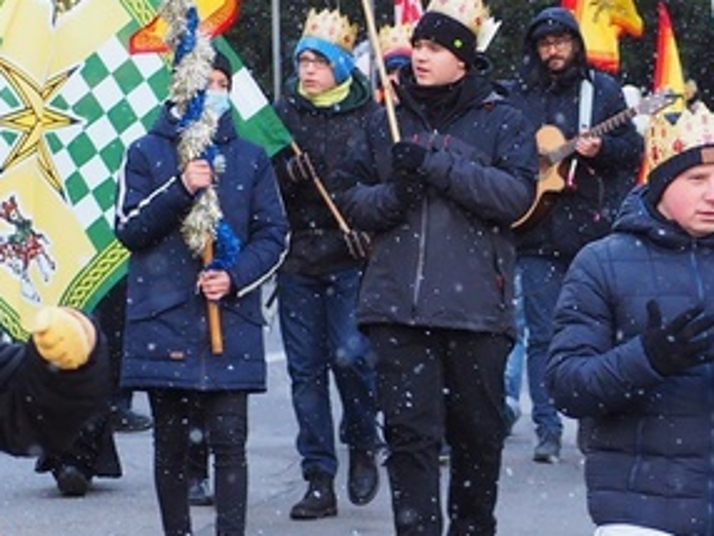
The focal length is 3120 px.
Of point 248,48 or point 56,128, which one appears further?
point 248,48

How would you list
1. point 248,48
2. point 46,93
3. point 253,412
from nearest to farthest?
point 46,93 → point 253,412 → point 248,48

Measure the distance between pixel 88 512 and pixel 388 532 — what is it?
130 centimetres

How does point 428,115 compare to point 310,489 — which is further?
point 310,489

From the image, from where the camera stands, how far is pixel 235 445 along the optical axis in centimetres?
1031

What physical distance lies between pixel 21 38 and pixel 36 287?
97 centimetres

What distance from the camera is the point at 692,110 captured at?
7.09 metres

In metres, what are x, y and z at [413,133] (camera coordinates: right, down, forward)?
(0.18, -0.44, 10.27)

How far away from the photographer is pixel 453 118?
10.2 m

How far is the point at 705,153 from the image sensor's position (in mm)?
6912

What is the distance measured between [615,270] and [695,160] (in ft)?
0.99

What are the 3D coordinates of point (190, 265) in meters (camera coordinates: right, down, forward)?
(-0.56, -0.01, 10.50)

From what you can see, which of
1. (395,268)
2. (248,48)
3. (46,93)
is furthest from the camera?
(248,48)

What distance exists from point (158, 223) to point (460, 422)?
3.98 feet

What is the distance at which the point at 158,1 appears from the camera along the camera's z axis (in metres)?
11.7

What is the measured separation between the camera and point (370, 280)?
403 inches

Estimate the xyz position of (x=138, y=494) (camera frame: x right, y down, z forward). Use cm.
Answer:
(-92, 96, 1321)

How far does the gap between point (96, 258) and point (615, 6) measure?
24.7 ft

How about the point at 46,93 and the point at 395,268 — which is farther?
the point at 46,93

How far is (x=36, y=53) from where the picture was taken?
479 inches

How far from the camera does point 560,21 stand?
13.7 m

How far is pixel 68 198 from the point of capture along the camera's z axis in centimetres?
1217

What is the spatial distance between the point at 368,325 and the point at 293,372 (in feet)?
8.98
